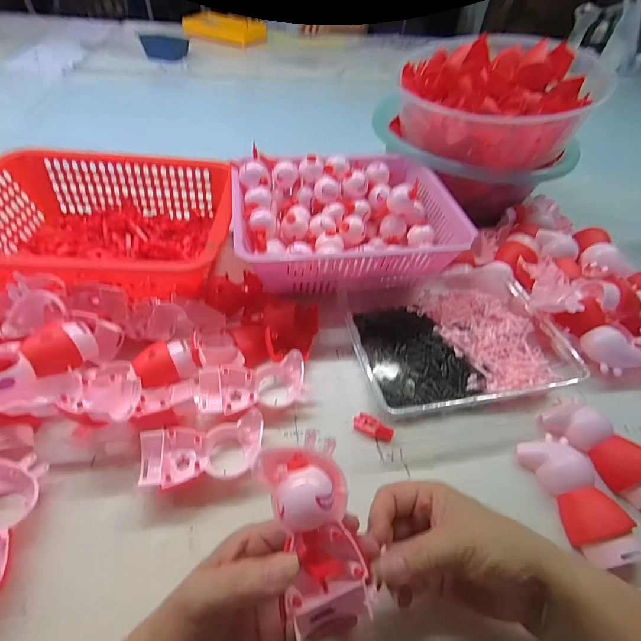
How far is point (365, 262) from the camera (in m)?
0.425
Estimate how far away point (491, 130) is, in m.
0.460
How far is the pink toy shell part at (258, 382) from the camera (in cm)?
35.3
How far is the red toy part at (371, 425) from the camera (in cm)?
34.6
